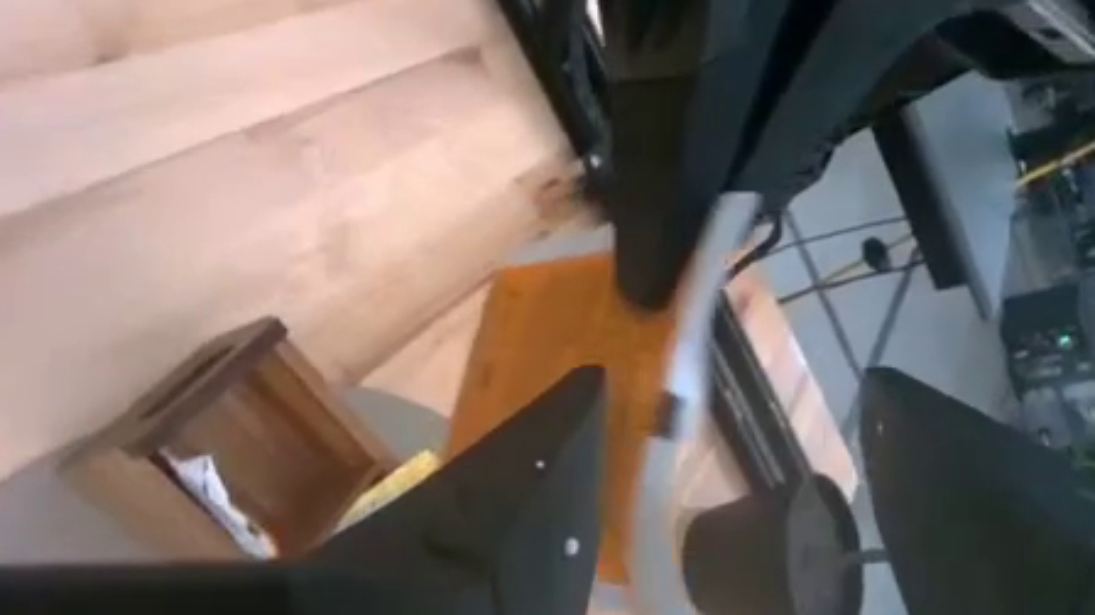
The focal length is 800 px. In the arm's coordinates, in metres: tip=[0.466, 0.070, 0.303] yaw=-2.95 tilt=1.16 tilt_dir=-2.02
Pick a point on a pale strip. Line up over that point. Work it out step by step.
Pale strip: at (696, 309)
Where the gripper would land: (680, 413)
Offset right in the image ≈ 0.000 m
Offset up in the image ≈ 0.015 m
Image right, in the arm's axes = (cos(yaw), sin(yaw)) = (cos(-2.95), sin(-2.95)) = (-0.982, -0.190)
Image up, in the arm's axes = (-sin(yaw), cos(yaw)) = (0.190, -0.982)
Move = offset right * image right + offset up * image up = 0.000 * (-0.982, -0.190) + 0.015 * (0.190, -0.982) = (0.003, -0.015) m
New position = tip + move = (0.466, 0.070) + (0.003, -0.015) = (0.469, 0.055) m
Length of the move = sqrt(0.003^2 + (-0.015)^2) = 0.015 m
Lined up before moving (within 0.02 m)? 0.015 < 0.02, so yes
